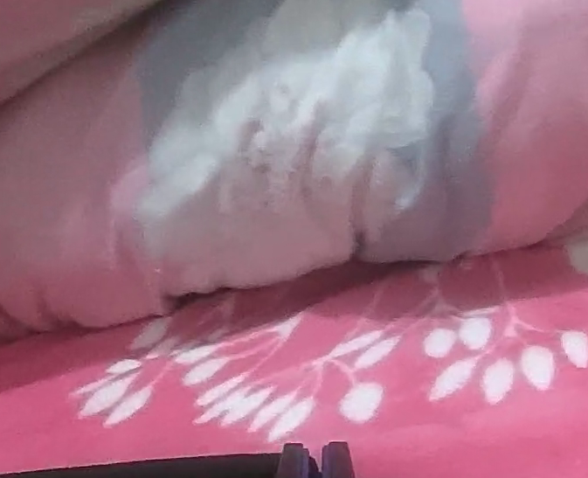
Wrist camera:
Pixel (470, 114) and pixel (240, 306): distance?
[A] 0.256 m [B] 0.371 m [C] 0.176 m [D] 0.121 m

[D]

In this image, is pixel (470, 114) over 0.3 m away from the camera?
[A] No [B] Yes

[A]

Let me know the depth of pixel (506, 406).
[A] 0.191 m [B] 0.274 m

[A]

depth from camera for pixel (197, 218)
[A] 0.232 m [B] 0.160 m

[A]

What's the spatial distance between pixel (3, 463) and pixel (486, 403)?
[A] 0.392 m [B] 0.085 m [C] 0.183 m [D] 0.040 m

[C]

